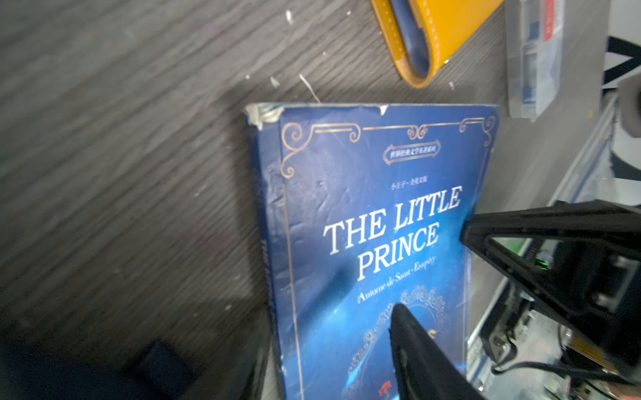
Point x=539, y=75 further away than point x=307, y=134?
=> yes
what is distance of point x=312, y=155 to the camera
A rough figure will do.
=> roughly 75 mm
Estimate the distance from the camera to point x=290, y=253. A rough figure will do.
=> roughly 79 mm
What's the straight distance from point x=312, y=155 over to point x=290, y=253? A rough figure will do.
=> roughly 33 mm
From the camera's point of view, is point x=346, y=239 more than 200 mm away?
=> no
Work out how far point x=506, y=89 is from the camera's viewpoint. A rough figure will do.
=> roughly 165 mm
How far into the scene is point x=371, y=334, counting from the camera? A rough figure will do.
=> roughly 114 mm
